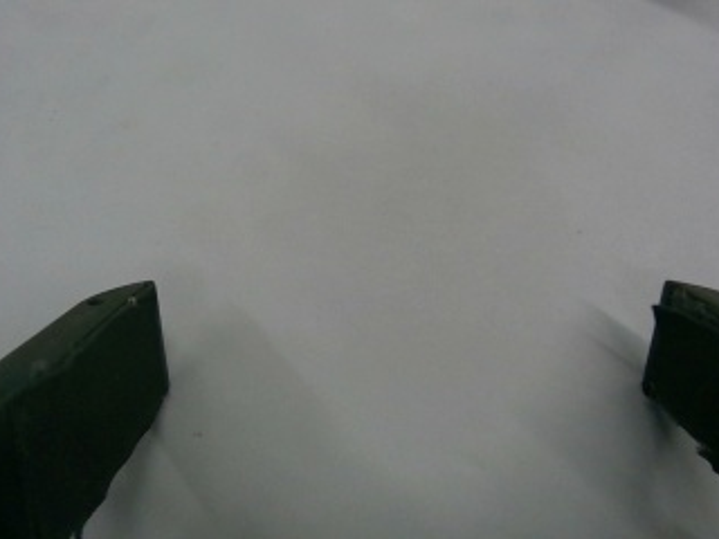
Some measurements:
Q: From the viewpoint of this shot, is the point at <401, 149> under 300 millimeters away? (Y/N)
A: Y
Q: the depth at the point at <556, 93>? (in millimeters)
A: 129
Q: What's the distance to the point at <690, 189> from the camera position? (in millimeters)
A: 115
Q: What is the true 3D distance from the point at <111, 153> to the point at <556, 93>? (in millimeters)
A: 116
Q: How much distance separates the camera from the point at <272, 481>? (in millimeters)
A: 89
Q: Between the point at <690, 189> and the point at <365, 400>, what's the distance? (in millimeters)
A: 92
